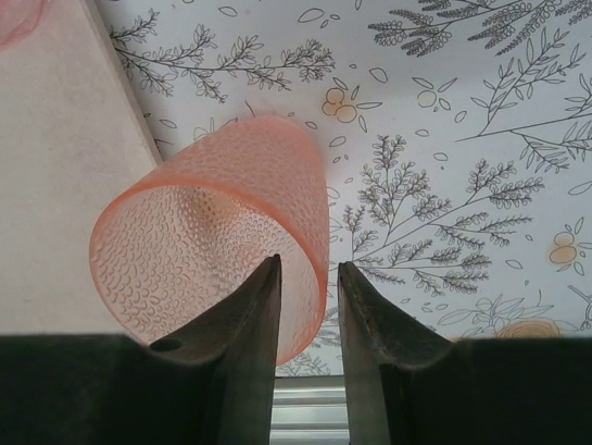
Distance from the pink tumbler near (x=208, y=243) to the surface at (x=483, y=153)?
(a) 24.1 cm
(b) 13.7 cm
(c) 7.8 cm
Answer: b
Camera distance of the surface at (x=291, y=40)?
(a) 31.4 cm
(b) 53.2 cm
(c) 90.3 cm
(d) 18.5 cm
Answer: d
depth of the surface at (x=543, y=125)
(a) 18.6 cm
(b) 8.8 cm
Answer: a
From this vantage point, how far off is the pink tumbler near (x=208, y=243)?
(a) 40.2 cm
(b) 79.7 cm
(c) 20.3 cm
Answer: c
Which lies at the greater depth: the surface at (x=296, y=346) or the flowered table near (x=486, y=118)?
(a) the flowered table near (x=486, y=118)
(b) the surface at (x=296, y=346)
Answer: a
